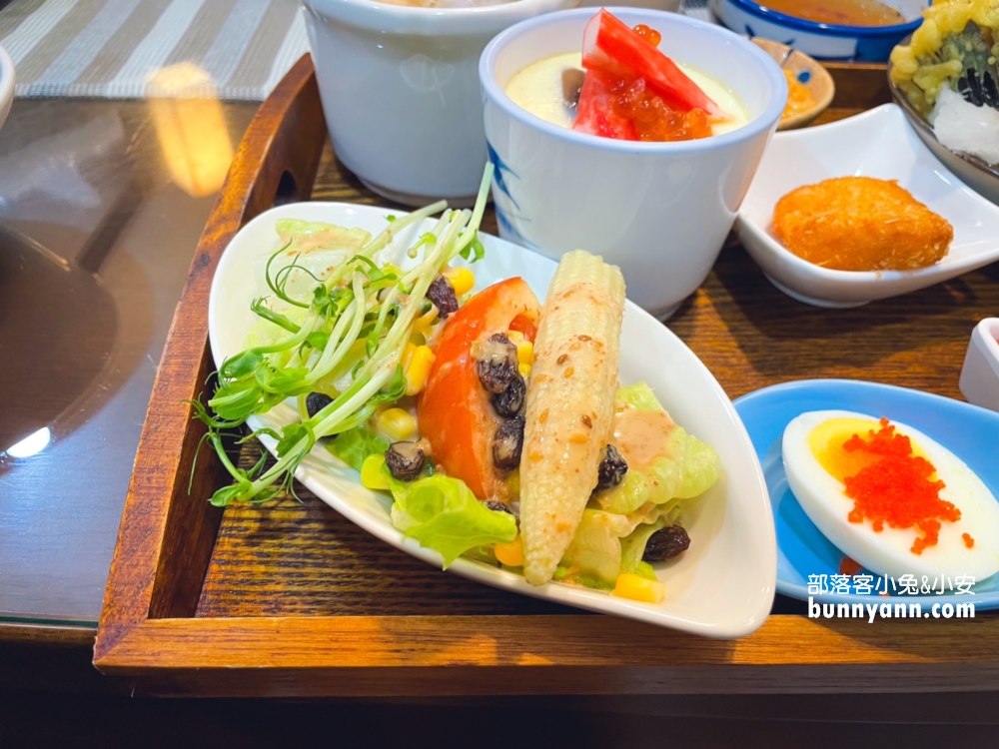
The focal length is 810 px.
> What is the length of the pea shoot sprout at its widest or tallest, whichever is longer? Use a full sentence.
A ruler laid along the pea shoot sprout would read about 119 mm.
> What is the length of the baby corn at its widest or tallest, whichever is longer? Use a full sentence.
A ruler laid along the baby corn would read about 80 mm.
> What is the length of the fried croquette at its widest or tallest, whichever is longer? Use a full sentence.
A ruler laid along the fried croquette would read about 61 mm.
> is the baby corn thinner than 39 mm across
Answer yes or no.
yes
